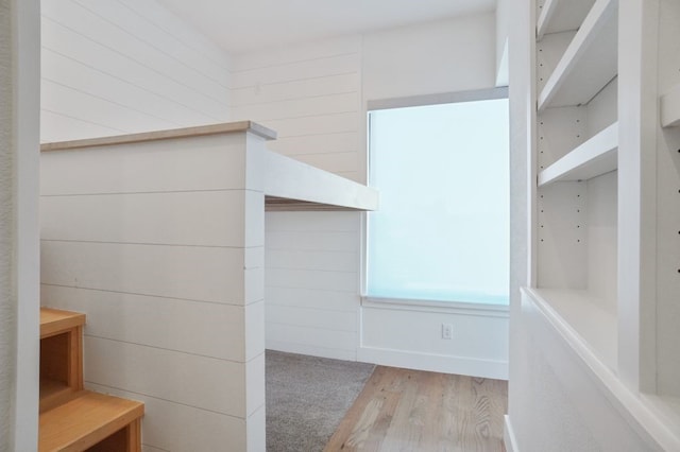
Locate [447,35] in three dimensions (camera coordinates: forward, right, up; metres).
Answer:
(2.66, 0.81, 1.43)

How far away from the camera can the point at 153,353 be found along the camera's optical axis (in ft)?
4.28

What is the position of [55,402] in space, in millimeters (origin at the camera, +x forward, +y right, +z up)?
(1274, -1018, -633)

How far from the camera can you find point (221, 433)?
1.18m

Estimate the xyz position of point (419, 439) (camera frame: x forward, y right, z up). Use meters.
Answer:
(1.81, 0.40, -1.09)

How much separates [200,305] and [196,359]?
191 millimetres

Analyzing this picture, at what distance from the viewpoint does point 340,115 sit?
2.94 meters

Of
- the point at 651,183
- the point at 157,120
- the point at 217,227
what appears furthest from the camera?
the point at 157,120

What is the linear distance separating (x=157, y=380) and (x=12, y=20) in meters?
1.16

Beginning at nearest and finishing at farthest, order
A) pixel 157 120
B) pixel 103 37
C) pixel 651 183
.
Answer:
pixel 651 183
pixel 103 37
pixel 157 120

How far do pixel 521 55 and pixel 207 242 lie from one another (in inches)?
54.6

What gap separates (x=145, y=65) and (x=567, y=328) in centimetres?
280

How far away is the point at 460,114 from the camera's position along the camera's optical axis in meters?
2.66

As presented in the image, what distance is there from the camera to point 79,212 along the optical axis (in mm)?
1424

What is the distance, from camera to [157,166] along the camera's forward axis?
1.27m

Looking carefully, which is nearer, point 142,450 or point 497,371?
point 142,450

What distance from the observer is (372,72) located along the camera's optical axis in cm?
285

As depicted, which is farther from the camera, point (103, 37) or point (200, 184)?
point (103, 37)

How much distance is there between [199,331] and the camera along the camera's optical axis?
1223mm

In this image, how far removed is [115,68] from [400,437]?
2.72 m

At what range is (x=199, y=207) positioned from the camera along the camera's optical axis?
1211 millimetres

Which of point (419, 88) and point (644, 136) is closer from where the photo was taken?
point (644, 136)

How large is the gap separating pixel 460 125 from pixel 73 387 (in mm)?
2702
